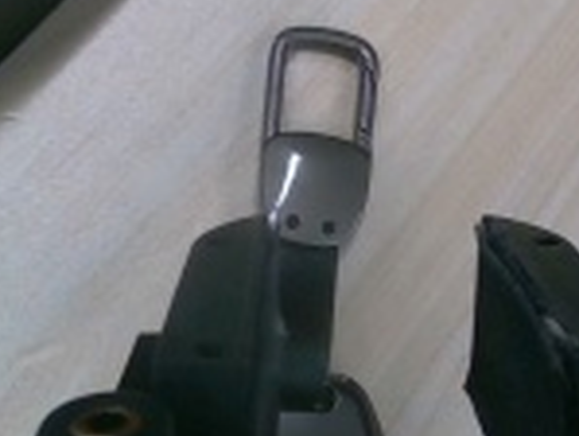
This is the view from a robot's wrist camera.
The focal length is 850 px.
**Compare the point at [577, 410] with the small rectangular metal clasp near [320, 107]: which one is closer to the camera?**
point at [577, 410]

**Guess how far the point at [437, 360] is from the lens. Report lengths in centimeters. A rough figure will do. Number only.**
17

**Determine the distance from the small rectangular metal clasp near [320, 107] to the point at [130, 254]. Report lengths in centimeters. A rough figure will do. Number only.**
5

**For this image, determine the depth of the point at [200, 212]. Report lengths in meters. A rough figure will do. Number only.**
0.16

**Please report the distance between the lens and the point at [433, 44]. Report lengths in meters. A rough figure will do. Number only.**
0.17

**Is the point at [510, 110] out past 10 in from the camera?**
No

